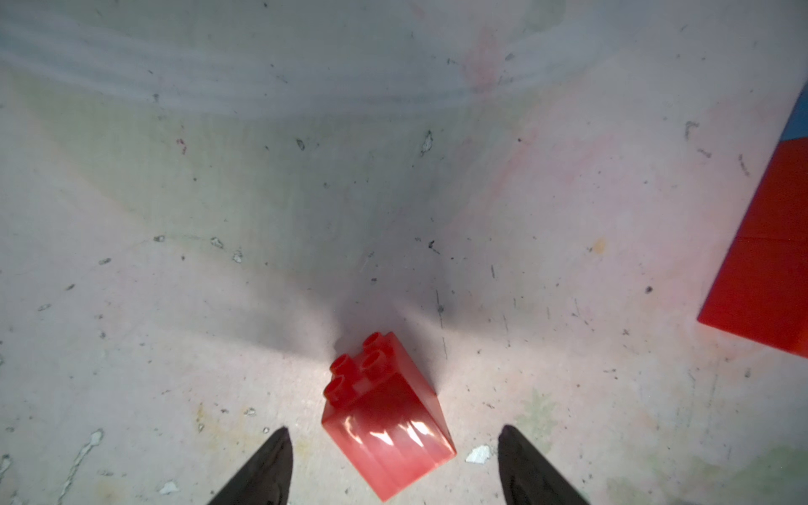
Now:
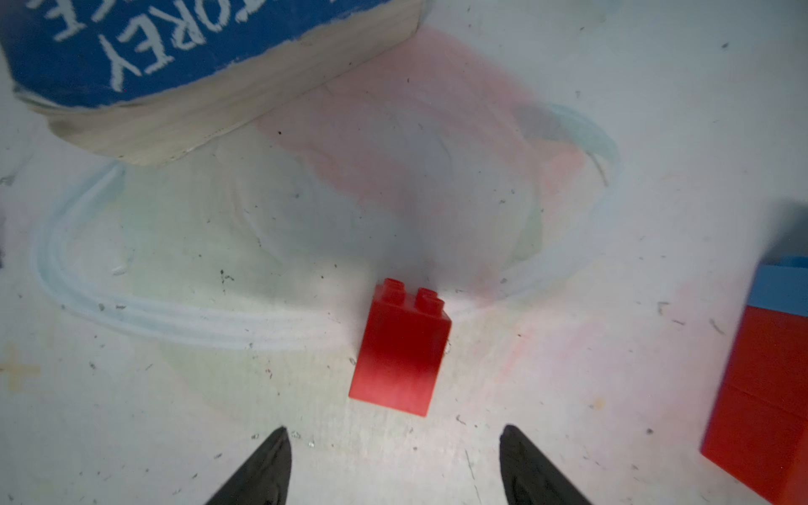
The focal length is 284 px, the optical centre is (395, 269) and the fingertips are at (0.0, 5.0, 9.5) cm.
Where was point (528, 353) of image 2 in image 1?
[527, 165]
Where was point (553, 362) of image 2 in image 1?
[554, 185]
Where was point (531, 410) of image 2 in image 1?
[520, 246]
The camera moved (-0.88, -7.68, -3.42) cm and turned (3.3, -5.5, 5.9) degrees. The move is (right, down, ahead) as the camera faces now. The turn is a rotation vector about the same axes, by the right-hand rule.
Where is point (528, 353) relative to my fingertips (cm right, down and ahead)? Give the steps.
In image 1: (527, 165)
Lens distortion: small
Corrected for the turn = (527, 165) rotated by (-3.3, 5.5, -5.9) degrees = (547, 164)
Disparity in y = 164 - 353 = -189 px
Pixels from centre = 164 - 269 = -105 px
Depth = (focal length * move down - pixels from centre * move ahead) / disparity = (284 * (-7.68) - (-105) * (-3.42)) / (-189) = (-2181.12 - 359.1) / (-189) = -2540.22 / (-189) = 13.4 cm
Right of the camera ~ 6.3 cm
Down from the camera ~ 3.7 cm
From the fingertips = (right, down, depth) - fingertips = (6.3, 3.7, 13.4) - (0.0, 5.0, 9.5) = (6.3, -1.3, 3.9) cm
Is that point where the fingertips would close? no
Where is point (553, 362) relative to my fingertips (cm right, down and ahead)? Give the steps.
In image 1: (554, 185)
Lens distortion: small
Corrected for the turn = (554, 185) rotated by (-3.3, 5.5, -5.9) degrees = (579, 180)
Disparity in y = 180 - 362 = -182 px
Pixels from centre = 180 - 269 = -89 px
Depth = (focal length * move down - pixels from centre * move ahead) / disparity = (284 * (-7.68) - (-89) * (-3.42)) / (-182) = (-2181.12 - 304.38) / (-182) = -2485.5 / (-182) = 13.7 cm
Right of the camera ~ 7.7 cm
Down from the camera ~ 4.2 cm
From the fingertips = (right, down, depth) - fingertips = (7.7, 4.2, 13.7) - (0.0, 5.0, 9.5) = (7.7, -0.8, 4.2) cm
Is that point where the fingertips would close? no
